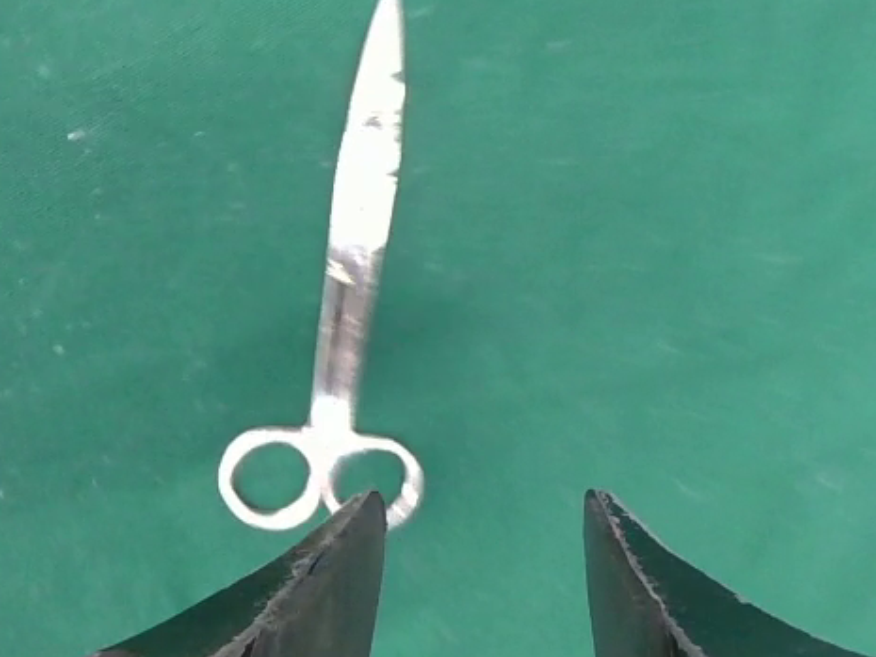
Determine if the steel scissors is positioned left of the end effector. Return a boolean. -> True
Would the hand remain short of the steel scissors following a 0.07 m forward move along its axis? Return a boolean. -> False
